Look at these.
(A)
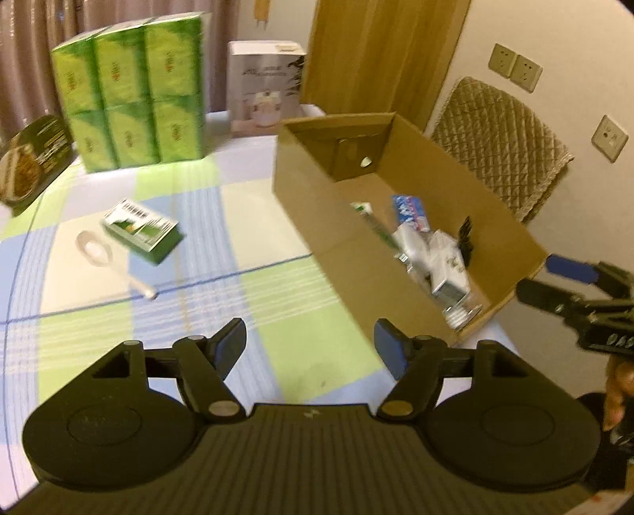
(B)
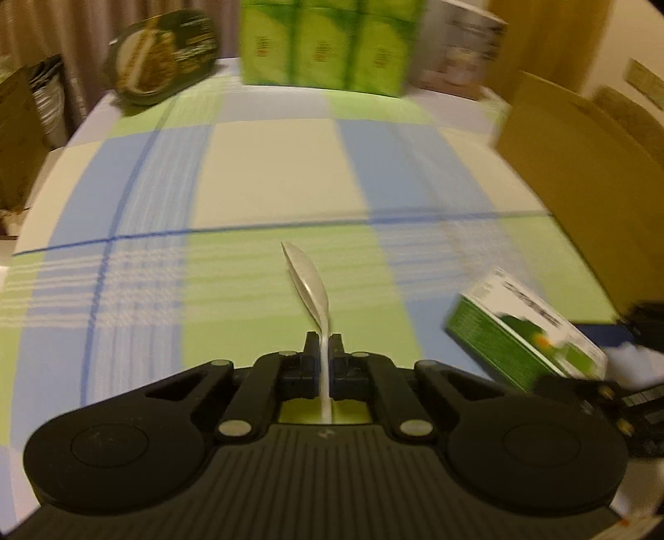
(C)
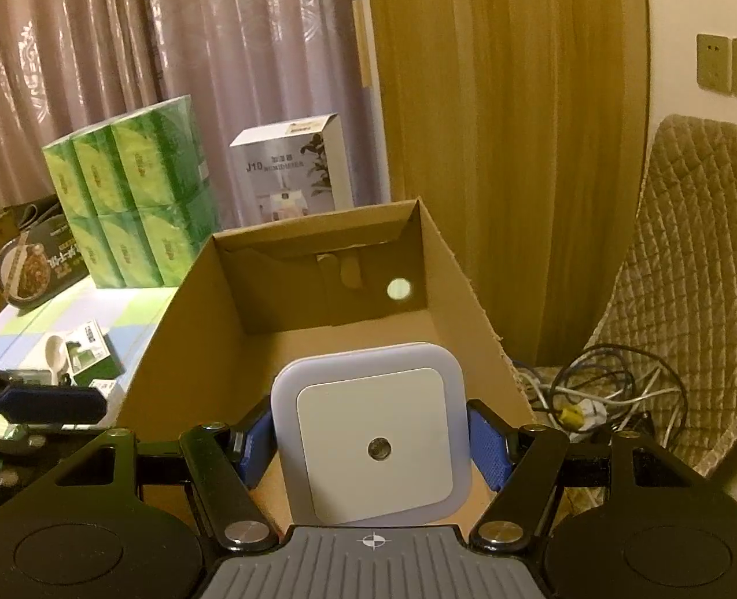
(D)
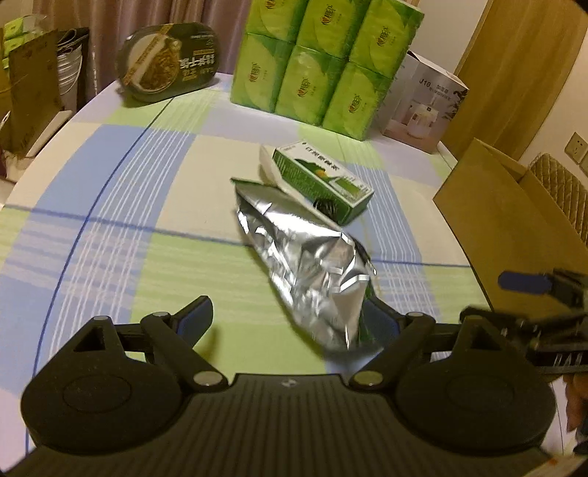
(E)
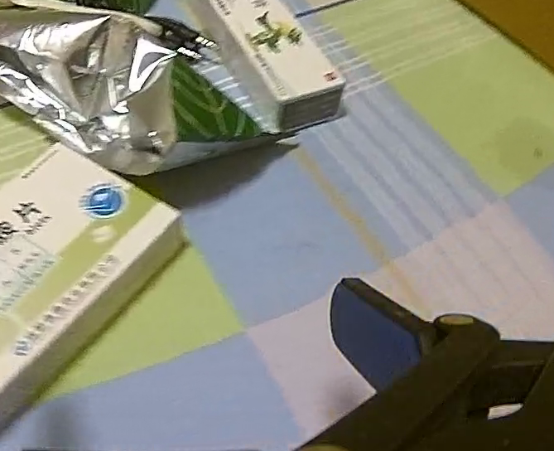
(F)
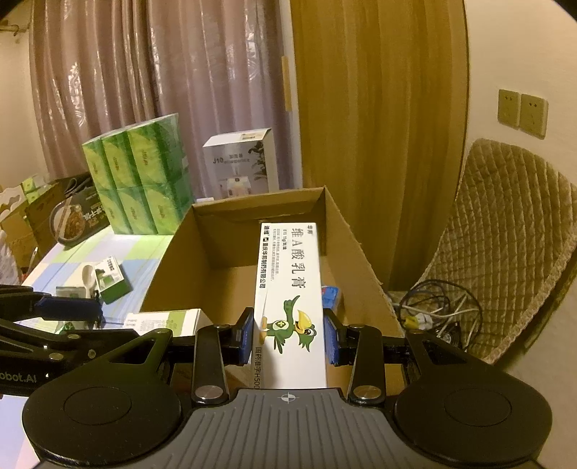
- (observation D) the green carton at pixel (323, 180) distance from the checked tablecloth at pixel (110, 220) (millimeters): 221
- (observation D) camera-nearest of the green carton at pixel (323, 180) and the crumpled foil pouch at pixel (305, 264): crumpled foil pouch
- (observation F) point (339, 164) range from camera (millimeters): 698
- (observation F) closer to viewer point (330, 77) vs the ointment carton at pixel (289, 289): ointment carton at pixel (289, 289)
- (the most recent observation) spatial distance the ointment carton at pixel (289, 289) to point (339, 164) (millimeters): 626
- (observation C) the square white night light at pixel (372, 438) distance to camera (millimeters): 117
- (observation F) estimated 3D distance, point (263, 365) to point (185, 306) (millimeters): 245
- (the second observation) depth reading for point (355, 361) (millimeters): 111
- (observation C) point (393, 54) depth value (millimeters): 605
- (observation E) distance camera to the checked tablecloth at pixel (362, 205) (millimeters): 292
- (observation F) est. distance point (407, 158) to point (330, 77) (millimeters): 311
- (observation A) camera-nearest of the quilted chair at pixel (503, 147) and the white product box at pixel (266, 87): white product box
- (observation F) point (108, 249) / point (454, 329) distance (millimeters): 911
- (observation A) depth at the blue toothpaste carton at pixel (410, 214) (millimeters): 431
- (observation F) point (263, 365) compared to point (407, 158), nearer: point (263, 365)
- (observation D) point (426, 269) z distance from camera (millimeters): 294
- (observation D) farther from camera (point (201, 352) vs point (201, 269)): point (201, 269)
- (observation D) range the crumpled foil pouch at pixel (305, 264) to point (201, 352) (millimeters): 102
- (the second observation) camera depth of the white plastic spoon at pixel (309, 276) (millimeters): 193
